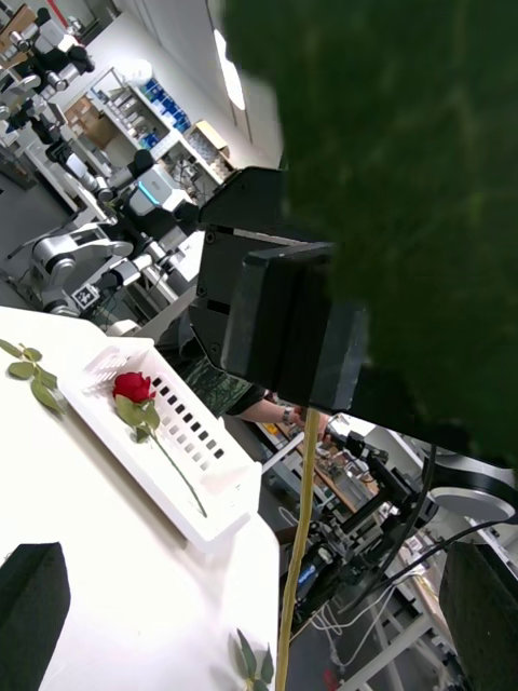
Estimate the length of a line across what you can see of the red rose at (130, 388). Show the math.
Real size ≈ 6.5 cm
Opposite edges: (113, 388), (149, 388)
Size in the image = 149 − 113 = 36 px
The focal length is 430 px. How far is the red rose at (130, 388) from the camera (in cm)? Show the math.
Depth = focal length × real size / size in the image = 430 × 6.5 / 36 = 77.6 cm
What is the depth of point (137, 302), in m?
3.732
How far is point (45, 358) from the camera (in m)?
0.721
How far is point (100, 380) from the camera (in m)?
0.775
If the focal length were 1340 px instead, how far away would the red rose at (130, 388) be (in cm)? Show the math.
Depth = focal length × real size / size in the image = 1340 × 6.5 / 36 = 241.9 cm
